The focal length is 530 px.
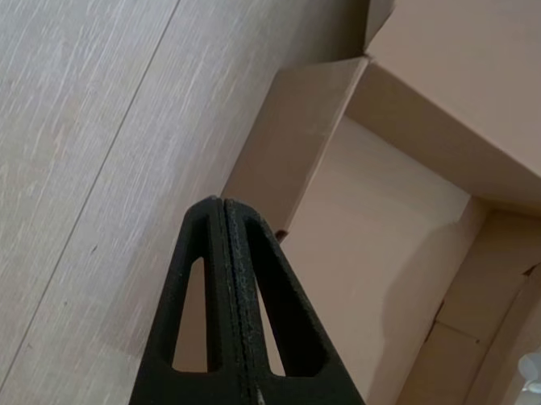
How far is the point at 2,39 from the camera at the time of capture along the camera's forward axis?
0.401 meters

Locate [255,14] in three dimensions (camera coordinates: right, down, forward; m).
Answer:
(-0.017, -0.174, 0.505)

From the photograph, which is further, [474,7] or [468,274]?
[468,274]

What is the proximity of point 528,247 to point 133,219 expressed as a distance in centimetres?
43.0

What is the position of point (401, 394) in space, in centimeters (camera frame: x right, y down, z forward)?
(15.7, 23.4, 66.0)

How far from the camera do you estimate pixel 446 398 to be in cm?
61.6

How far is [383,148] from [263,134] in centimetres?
15.9

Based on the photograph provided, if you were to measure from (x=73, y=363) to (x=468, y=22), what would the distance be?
1.518 ft

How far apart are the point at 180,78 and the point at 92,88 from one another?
8.1 centimetres

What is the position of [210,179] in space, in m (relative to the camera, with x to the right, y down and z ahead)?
(-0.058, -0.021, 0.505)

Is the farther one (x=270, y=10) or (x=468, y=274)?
(x=468, y=274)

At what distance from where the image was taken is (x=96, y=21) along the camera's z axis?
435 mm

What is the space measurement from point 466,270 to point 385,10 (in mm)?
371

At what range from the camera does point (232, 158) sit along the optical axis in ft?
1.684

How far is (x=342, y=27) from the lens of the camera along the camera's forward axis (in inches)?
21.77

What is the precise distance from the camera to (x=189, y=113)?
486 millimetres

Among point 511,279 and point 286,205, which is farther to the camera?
point 511,279

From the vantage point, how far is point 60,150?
0.433m

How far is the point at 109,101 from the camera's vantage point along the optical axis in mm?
449

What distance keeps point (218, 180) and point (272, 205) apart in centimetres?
10.0

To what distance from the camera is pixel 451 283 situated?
676 mm
